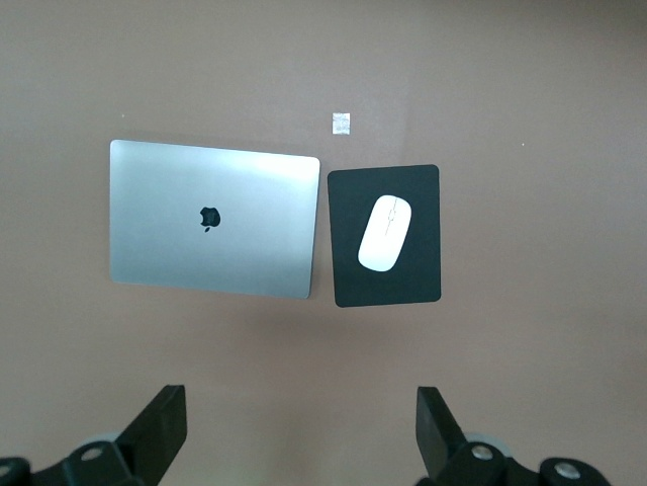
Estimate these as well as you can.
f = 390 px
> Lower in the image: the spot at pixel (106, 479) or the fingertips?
The spot at pixel (106, 479) is lower in the image.
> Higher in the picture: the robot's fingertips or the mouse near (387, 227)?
The mouse near (387, 227) is higher in the picture.
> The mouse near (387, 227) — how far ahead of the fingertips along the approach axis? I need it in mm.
425 mm in the pointing direction.
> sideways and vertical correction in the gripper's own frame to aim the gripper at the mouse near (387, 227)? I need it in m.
You'd move 0.100 m right and 0.055 m up.
